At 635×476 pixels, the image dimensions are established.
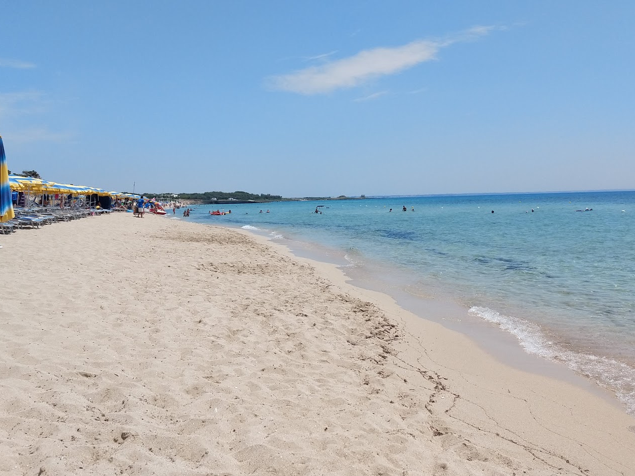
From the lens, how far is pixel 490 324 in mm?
8153

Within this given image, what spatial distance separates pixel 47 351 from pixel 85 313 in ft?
5.05

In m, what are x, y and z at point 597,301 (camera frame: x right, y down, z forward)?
(6.69, 1.51, 9.73)

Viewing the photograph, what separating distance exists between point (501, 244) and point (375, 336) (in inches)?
679

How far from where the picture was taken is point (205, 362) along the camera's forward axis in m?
4.99

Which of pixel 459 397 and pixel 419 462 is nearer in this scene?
pixel 419 462

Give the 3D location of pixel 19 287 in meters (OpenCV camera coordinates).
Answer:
(-4.74, 0.78, 7.04)

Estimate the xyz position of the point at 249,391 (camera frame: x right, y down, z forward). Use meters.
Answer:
(-0.68, 1.56, 4.40)

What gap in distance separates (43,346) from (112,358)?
0.76 metres

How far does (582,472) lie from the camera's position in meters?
3.54

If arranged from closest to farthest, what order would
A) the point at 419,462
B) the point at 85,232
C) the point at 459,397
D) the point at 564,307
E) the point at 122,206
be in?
the point at 419,462 < the point at 459,397 < the point at 564,307 < the point at 85,232 < the point at 122,206

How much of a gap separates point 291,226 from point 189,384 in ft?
109

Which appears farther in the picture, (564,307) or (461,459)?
(564,307)

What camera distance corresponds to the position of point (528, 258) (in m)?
16.4

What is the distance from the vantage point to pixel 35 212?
2436 cm

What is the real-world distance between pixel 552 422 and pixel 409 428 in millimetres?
1736

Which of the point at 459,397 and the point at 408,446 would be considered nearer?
the point at 408,446

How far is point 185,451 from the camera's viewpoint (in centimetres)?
326

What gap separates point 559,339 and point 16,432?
7.65 metres

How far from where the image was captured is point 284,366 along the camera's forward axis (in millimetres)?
5165

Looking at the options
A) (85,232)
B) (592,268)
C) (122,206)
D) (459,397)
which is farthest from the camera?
(122,206)

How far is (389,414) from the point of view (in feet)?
13.7

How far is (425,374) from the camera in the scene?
5.51 m
